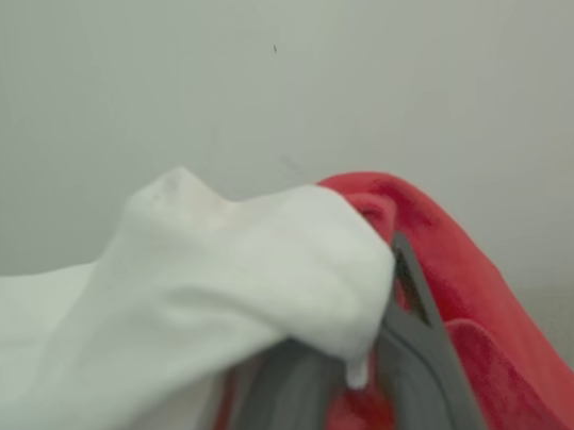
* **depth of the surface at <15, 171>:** 74.2 cm.
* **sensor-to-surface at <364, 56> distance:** 68.1 cm.
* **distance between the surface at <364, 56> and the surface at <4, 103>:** 46.1 cm.
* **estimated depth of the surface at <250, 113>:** 70.9 cm.
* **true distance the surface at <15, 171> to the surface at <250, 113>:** 31.7 cm.
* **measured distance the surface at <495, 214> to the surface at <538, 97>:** 18.1 cm.
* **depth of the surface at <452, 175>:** 73.1 cm.
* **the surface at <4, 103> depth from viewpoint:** 71.3 cm.
